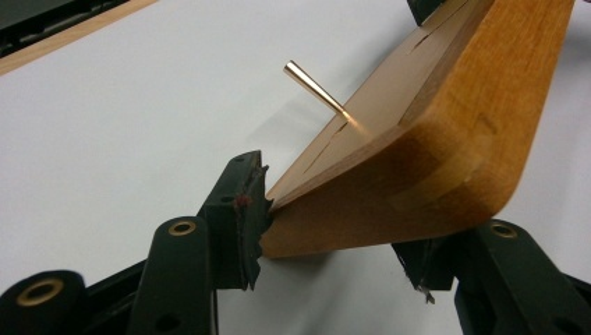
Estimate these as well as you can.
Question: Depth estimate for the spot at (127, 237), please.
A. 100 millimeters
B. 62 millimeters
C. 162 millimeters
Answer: C.

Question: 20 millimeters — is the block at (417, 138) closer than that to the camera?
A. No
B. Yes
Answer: A.

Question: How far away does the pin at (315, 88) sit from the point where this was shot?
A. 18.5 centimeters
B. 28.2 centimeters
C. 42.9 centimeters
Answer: A.

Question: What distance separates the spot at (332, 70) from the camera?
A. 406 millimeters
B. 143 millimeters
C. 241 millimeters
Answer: C.

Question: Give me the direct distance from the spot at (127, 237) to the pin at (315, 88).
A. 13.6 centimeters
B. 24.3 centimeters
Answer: A.

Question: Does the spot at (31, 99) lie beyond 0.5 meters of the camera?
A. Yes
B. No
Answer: B.

